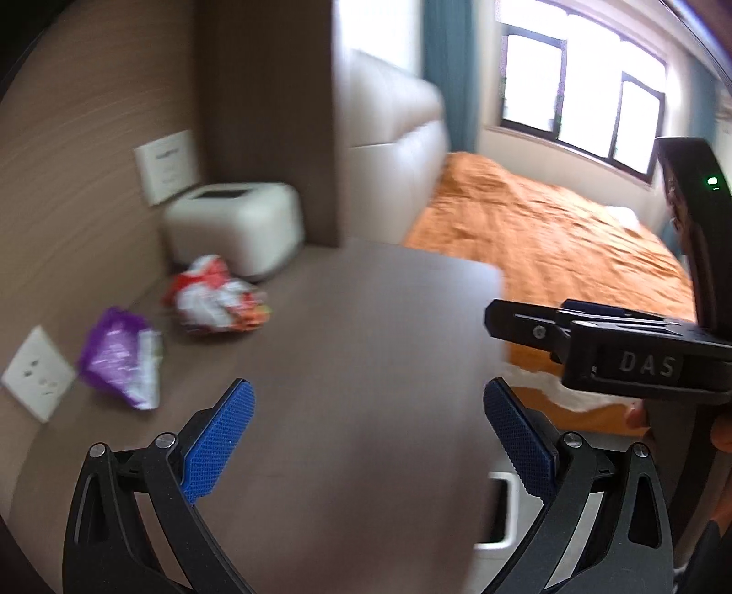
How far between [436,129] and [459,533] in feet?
5.521

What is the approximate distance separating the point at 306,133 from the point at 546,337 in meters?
0.310

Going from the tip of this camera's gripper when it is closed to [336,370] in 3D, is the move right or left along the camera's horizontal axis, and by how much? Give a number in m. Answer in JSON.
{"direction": "left", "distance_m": 0.023}

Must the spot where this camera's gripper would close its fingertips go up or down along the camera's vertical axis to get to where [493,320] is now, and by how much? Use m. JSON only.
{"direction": "up", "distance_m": 0.029}

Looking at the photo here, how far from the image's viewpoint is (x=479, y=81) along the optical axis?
1459 mm

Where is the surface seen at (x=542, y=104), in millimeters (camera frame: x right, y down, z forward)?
(1434, -1655, 1487)

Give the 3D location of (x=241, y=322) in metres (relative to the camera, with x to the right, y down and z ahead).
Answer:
(-0.114, 0.013, 0.240)

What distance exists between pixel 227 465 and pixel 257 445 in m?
0.029

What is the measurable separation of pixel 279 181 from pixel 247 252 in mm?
115

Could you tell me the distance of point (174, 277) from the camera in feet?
1.069

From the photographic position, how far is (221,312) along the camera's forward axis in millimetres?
232

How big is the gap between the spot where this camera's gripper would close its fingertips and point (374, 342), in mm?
121

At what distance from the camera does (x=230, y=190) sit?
0.299 metres

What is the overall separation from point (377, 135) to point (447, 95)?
1640 mm

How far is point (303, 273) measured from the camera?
12.89 inches

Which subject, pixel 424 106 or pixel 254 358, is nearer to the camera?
pixel 254 358

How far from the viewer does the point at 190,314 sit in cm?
21.9

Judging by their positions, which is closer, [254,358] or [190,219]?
[254,358]

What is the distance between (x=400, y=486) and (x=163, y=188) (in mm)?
420

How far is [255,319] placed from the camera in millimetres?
250

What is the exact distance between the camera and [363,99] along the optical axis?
44.6 cm

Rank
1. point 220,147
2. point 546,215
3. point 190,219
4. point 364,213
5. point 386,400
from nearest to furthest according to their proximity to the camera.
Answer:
point 386,400
point 190,219
point 220,147
point 364,213
point 546,215

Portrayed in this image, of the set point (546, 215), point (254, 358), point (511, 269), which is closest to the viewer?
point (254, 358)

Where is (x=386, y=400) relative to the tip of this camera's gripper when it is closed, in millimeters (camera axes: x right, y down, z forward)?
(16, 37, 78)

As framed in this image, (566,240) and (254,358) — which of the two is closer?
(254,358)

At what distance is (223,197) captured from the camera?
284mm

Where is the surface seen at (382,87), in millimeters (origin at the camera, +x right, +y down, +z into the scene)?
(38, -505, 498)
